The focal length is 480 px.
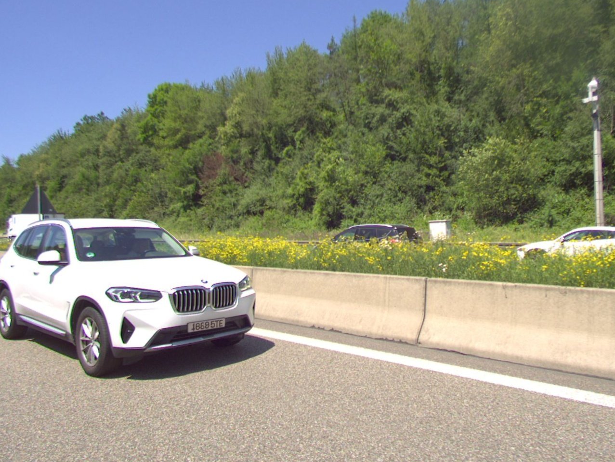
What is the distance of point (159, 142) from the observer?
73712 millimetres

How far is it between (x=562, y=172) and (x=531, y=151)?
3169mm

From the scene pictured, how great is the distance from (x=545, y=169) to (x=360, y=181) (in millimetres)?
15667

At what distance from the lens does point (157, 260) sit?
6916 mm

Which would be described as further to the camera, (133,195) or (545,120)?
(133,195)

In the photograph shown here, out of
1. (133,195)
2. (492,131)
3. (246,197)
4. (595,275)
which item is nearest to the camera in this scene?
(595,275)

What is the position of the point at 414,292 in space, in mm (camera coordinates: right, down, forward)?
(1401, 785, 6212)

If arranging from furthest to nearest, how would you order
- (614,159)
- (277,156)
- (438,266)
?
(277,156) > (614,159) > (438,266)

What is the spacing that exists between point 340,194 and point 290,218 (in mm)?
7683

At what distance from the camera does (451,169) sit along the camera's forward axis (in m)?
38.0

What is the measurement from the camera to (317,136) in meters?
61.0

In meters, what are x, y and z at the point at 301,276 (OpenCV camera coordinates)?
(-0.09, 0.69, 7.67)

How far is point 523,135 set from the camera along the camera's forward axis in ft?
106

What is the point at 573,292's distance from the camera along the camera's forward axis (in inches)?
194

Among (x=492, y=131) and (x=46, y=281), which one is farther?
(x=492, y=131)

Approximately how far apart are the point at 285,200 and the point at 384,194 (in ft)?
43.3

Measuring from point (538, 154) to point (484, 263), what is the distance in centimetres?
3095

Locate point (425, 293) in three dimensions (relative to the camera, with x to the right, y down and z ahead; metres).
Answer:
(1.53, 0.79, 6.14)

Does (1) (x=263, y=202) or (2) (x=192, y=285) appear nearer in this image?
(2) (x=192, y=285)

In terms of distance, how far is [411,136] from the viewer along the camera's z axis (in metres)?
41.5

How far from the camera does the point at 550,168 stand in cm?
2980

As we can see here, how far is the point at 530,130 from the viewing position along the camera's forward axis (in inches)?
1431

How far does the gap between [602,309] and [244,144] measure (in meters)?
60.8
